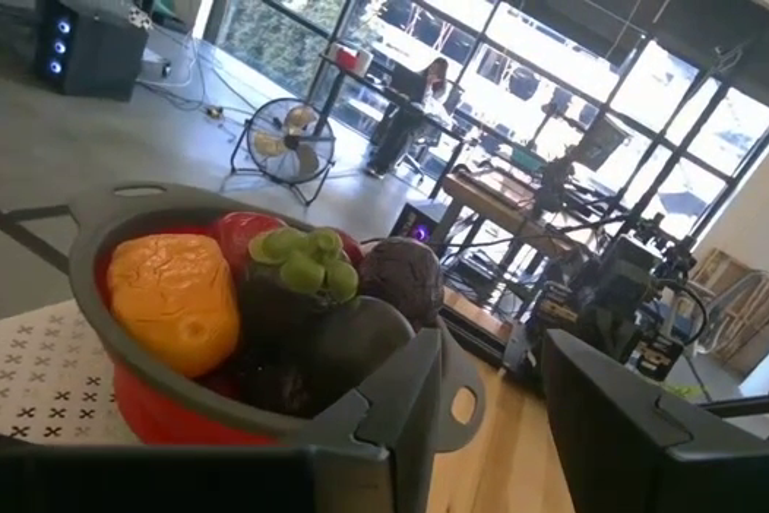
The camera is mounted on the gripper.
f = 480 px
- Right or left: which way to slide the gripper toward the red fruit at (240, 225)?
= left
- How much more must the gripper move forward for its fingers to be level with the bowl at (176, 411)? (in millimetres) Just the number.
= 62
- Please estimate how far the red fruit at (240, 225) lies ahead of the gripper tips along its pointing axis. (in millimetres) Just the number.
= 156
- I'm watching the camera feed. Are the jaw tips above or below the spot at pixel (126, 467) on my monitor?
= above
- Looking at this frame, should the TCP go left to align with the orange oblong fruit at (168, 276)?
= yes
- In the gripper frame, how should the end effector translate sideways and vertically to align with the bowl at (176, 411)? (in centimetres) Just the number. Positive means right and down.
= -12.4, 6.5
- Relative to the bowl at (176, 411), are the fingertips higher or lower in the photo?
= higher
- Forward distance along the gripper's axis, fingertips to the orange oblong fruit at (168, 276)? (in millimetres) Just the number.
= 93
